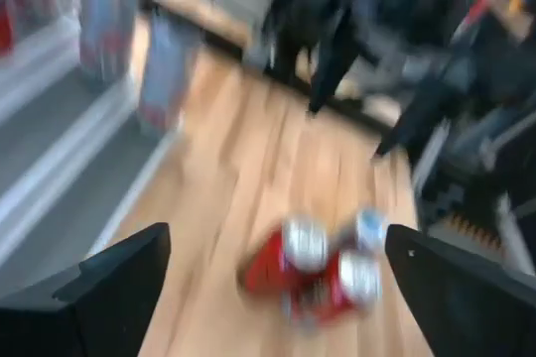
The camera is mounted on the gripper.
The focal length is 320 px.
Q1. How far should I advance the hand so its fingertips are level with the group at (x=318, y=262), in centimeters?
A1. About 17.6 cm.

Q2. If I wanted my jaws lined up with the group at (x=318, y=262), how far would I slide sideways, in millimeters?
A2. 57 mm to the right.

